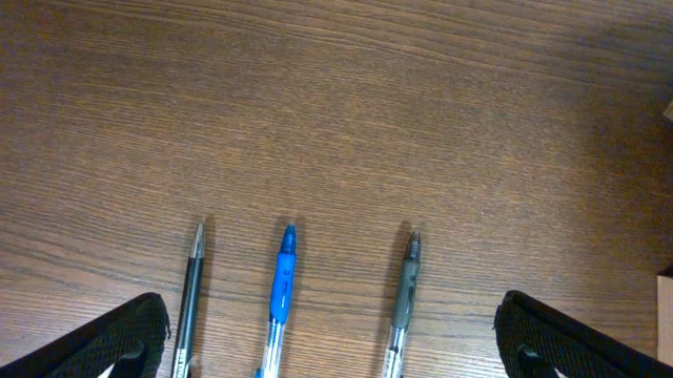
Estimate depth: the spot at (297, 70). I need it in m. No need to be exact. Looking through the camera, the spot at (297, 70) is about 0.21 metres away.
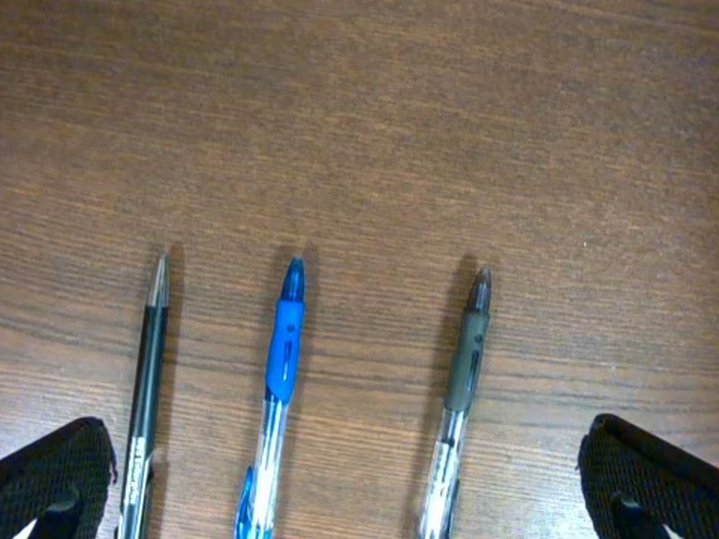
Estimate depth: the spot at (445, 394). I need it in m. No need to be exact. Looking through the camera, the spot at (445, 394) is about 0.20 metres away.
